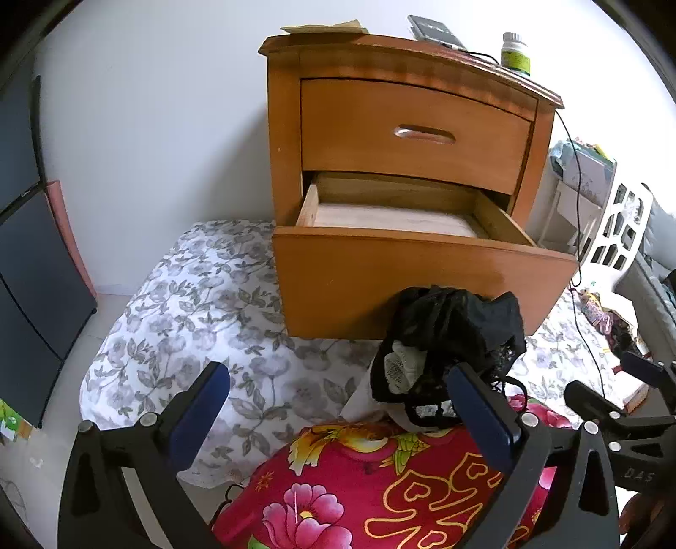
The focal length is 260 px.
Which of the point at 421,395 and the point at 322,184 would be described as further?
the point at 322,184

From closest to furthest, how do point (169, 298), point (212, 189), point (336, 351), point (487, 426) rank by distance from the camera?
point (487, 426) → point (336, 351) → point (169, 298) → point (212, 189)

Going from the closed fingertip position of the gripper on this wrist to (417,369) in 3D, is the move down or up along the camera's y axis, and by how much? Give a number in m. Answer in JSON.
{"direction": "down", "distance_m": 0.037}

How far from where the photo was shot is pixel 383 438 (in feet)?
0.634

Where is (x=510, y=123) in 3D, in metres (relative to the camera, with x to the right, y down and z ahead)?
(0.282, -0.270, 0.284)

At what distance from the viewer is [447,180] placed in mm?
371

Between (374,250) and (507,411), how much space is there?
19.0 cm

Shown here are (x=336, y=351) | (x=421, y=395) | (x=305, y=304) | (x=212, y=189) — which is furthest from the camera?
(x=212, y=189)

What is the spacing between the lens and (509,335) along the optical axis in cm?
20.1

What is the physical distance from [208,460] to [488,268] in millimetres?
449

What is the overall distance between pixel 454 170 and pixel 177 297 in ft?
2.080

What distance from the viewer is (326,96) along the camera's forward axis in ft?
0.958

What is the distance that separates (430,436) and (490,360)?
0.086m

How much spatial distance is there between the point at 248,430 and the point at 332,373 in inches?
6.65

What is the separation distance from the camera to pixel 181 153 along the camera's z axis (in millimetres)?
668

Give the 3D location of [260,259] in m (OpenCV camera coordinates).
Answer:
(-0.198, -0.078, 0.645)

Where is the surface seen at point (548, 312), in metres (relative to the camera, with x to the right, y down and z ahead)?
(0.311, 0.033, 0.287)

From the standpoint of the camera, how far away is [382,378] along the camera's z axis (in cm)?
25.2

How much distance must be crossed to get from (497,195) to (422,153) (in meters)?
0.203

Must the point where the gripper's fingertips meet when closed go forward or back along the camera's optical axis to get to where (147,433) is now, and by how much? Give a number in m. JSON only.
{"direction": "back", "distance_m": 0.077}

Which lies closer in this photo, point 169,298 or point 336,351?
point 336,351

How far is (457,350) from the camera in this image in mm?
198

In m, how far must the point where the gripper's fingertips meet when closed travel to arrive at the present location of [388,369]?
0.136

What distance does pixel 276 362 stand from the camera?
42.8cm

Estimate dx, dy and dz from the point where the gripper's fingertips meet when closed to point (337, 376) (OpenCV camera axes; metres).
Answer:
(0.001, 0.108, 0.282)

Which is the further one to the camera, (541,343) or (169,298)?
(169,298)

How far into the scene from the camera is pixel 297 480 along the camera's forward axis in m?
0.161
